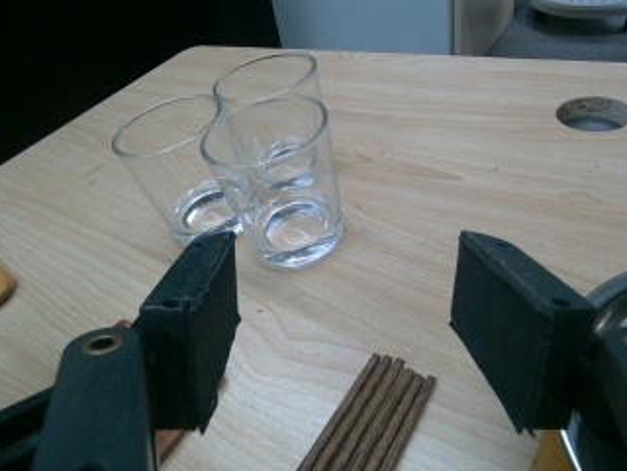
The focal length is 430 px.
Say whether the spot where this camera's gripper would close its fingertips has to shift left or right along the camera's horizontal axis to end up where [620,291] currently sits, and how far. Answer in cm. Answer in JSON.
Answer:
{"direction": "right", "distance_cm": 10.7}

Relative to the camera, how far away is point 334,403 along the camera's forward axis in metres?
0.203

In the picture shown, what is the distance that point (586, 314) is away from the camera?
0.068m

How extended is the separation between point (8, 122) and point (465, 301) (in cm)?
146.5

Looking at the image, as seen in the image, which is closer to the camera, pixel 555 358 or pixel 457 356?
pixel 555 358

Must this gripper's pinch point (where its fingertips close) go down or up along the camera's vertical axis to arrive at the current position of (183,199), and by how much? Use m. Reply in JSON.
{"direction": "up", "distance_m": 0.030}

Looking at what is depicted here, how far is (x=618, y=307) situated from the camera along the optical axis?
16.0 centimetres

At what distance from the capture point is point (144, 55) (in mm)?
1467

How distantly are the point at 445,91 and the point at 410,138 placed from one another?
78 mm

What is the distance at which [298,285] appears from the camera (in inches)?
10.28

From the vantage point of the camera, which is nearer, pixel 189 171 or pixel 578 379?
pixel 578 379

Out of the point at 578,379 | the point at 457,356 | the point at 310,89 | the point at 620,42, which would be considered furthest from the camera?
the point at 620,42

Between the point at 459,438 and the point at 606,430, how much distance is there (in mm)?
132

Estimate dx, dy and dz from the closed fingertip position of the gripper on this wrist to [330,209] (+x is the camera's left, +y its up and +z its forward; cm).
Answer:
(-0.2, 2.3, 14.7)

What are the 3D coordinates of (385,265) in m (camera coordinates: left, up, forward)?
(-0.043, -0.018, 0.257)

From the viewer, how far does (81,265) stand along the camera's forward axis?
322 millimetres

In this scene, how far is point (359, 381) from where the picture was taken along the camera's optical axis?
204 mm

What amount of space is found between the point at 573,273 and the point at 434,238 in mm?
76

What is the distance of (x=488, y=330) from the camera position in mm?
86

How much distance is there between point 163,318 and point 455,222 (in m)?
0.232

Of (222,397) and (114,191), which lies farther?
(114,191)

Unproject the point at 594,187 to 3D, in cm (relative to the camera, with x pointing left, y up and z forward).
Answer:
(-17.6, 3.0, 26.5)

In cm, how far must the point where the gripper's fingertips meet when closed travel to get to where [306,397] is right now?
12.1

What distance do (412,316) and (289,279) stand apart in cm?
8.0

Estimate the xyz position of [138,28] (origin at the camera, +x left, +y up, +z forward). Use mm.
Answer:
(590, 696, 1419)

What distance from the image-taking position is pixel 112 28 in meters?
1.359

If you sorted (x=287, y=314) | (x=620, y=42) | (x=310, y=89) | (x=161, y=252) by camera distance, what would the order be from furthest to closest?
(x=620, y=42) > (x=161, y=252) > (x=310, y=89) > (x=287, y=314)
